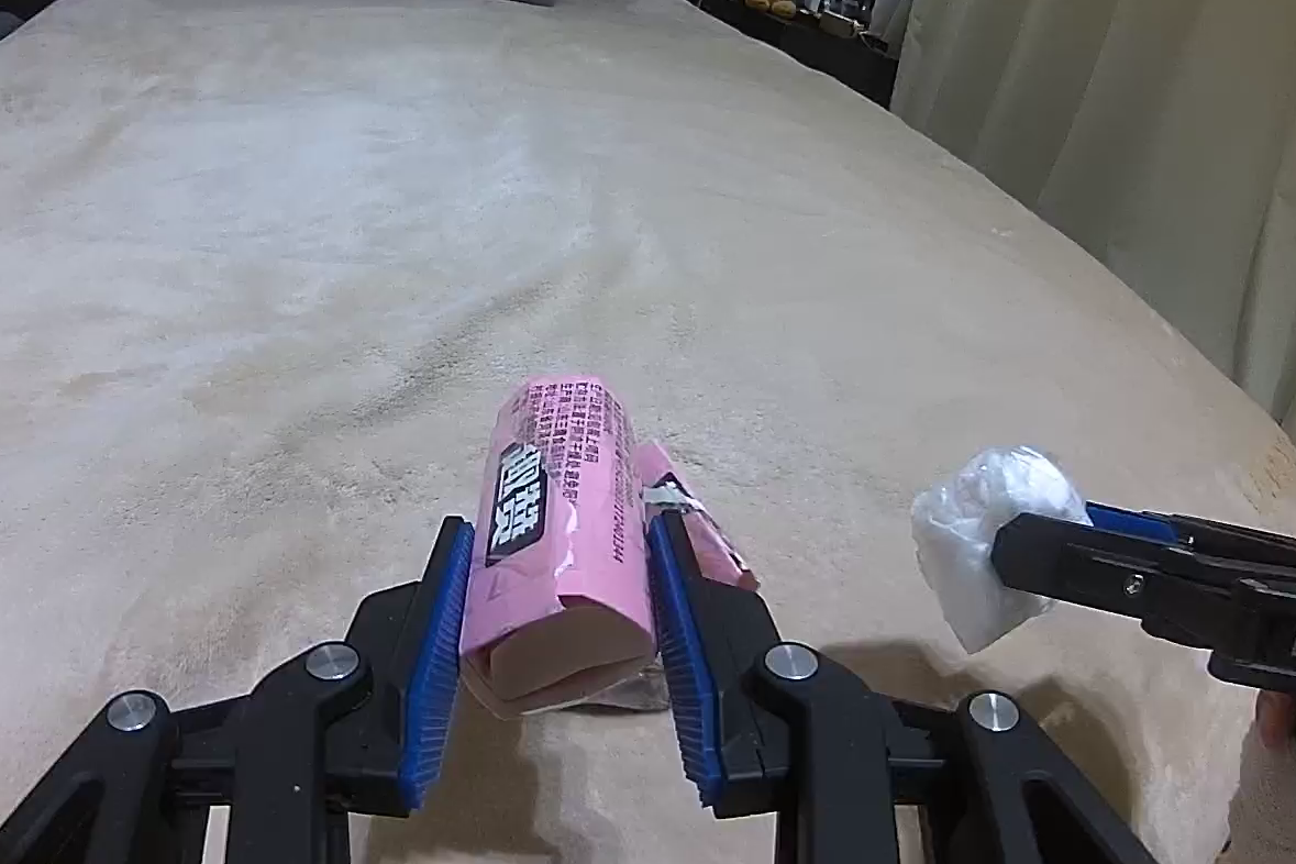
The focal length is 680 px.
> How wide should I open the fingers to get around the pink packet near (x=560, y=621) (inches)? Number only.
1.1
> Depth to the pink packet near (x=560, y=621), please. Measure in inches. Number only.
3.6
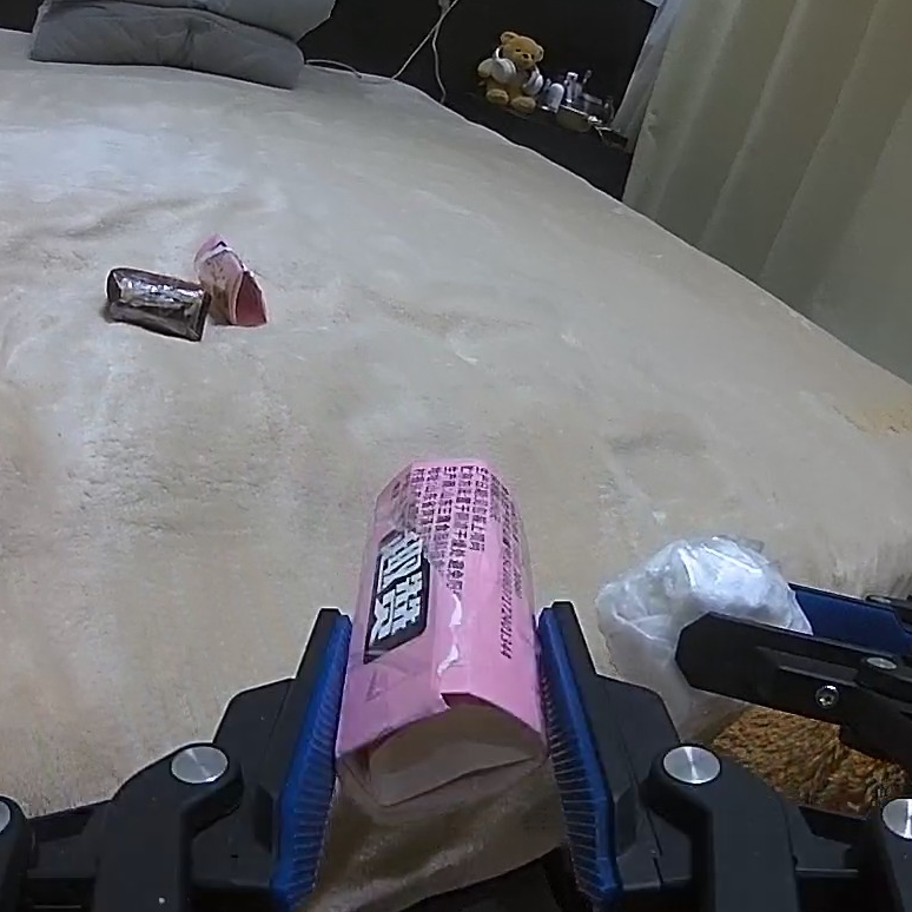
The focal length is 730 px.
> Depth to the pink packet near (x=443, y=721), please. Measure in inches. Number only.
3.6
